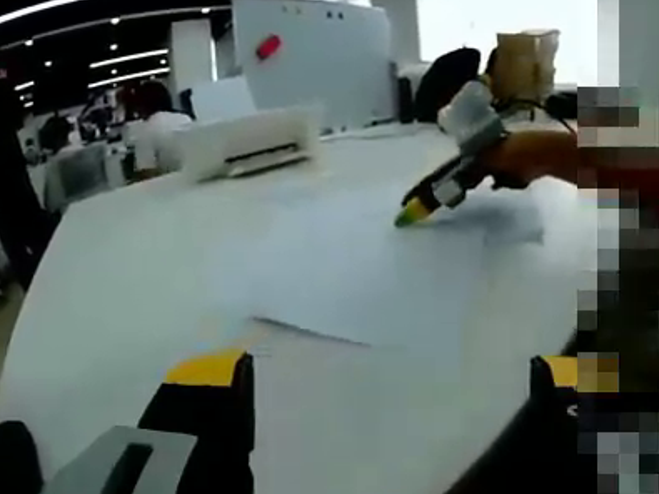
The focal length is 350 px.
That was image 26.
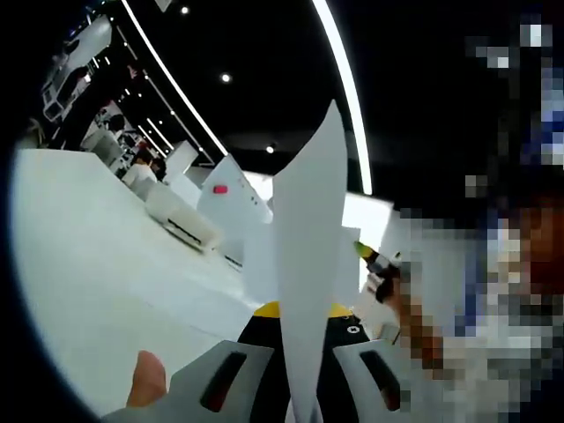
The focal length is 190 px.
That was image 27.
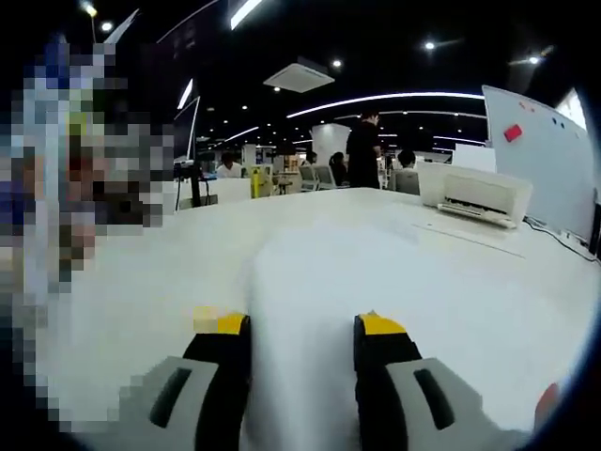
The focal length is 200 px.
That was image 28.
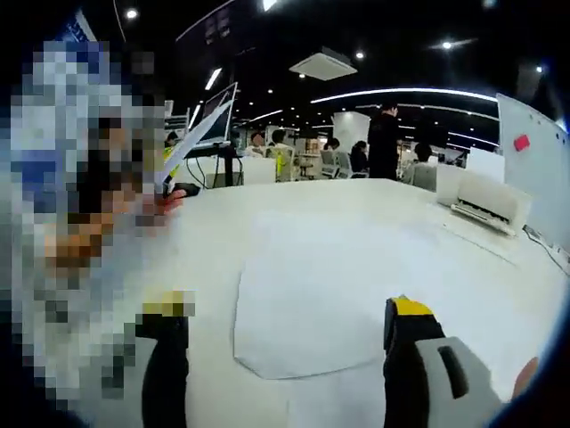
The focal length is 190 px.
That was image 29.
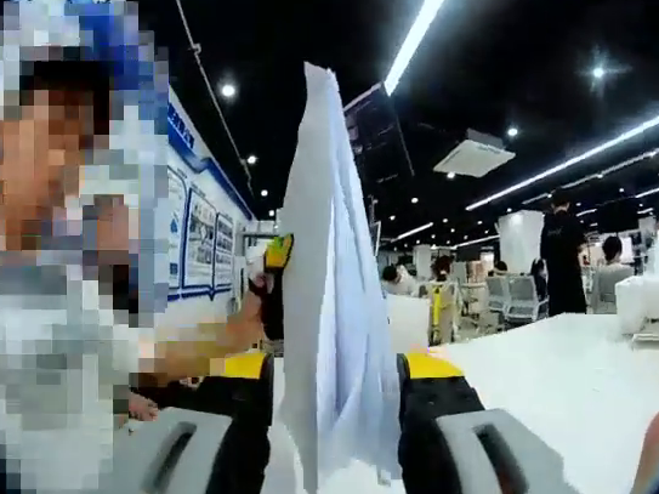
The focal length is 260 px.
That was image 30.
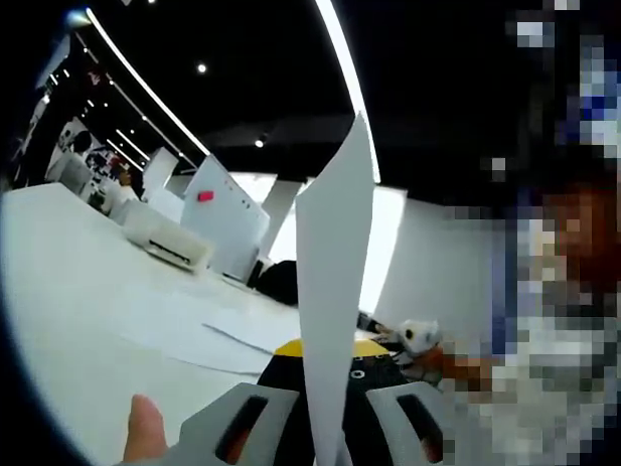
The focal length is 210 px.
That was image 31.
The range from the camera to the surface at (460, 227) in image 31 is 2.27 metres.
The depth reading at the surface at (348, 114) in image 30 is 0.87 metres.
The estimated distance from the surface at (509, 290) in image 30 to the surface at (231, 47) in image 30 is 4.17 metres.
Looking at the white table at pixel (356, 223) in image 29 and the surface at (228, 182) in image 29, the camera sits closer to the white table at pixel (356, 223) in image 29.
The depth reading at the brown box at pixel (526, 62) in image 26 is 1.30 metres.
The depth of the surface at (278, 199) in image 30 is 5.48 metres.
